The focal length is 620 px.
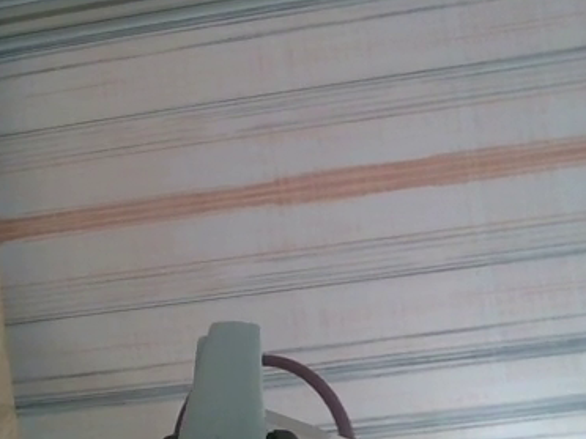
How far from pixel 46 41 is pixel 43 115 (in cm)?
9.2

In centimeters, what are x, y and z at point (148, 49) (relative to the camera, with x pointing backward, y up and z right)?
(-75.6, 21.1, -17.9)

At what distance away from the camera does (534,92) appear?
772 mm

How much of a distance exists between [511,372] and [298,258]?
0.286 meters

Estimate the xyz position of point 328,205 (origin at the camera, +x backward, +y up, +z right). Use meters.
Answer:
(-0.758, 0.017, 0.041)

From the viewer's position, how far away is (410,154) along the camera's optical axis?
30.08 inches

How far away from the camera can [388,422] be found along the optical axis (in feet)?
2.460

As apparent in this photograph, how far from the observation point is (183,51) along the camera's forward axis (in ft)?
2.486

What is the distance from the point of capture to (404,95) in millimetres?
766

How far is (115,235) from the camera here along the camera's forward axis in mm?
747

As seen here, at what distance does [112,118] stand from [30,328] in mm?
284

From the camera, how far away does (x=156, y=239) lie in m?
0.748

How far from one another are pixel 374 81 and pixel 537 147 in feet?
0.684

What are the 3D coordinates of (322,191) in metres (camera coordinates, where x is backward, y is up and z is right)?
(-0.758, 0.034, 0.033)

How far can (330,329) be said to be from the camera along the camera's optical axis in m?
0.752

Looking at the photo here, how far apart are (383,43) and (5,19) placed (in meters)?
0.462

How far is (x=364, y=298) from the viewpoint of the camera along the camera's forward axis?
29.74 inches

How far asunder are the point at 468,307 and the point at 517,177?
0.166 m
